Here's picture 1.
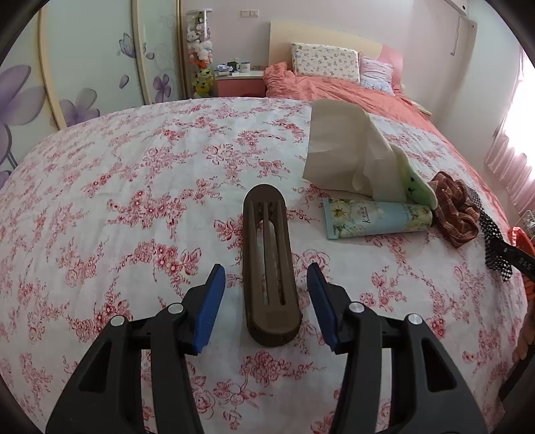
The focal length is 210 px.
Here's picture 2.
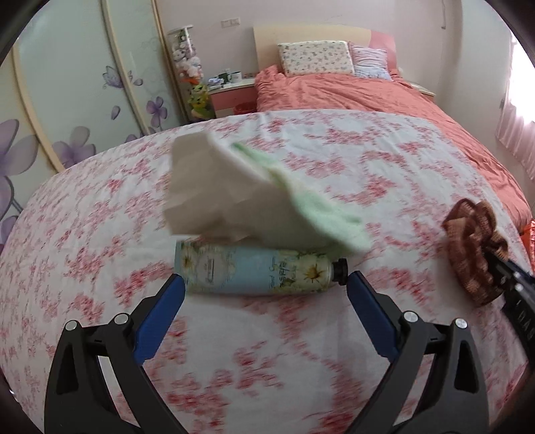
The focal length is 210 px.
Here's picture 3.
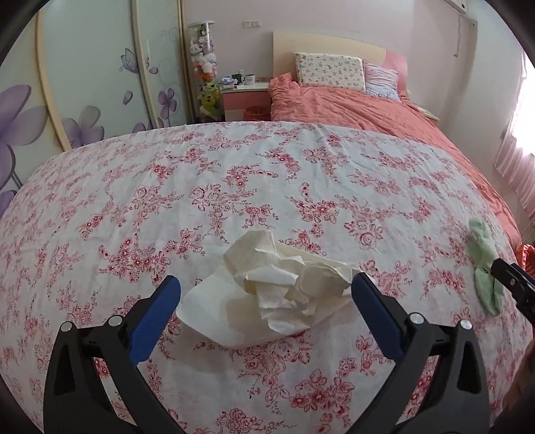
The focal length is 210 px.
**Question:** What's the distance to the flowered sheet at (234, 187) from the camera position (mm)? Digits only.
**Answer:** 214

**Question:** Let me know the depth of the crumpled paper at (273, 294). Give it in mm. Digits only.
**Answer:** 105

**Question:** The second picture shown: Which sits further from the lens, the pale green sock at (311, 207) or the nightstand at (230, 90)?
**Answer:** nightstand

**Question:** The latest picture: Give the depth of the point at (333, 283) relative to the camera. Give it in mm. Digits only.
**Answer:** 114

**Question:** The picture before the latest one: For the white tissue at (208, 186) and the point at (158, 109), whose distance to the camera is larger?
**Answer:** point at (158, 109)

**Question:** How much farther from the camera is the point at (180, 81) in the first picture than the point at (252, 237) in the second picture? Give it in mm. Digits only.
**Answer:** 1503

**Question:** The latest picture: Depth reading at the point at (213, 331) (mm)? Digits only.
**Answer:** 106

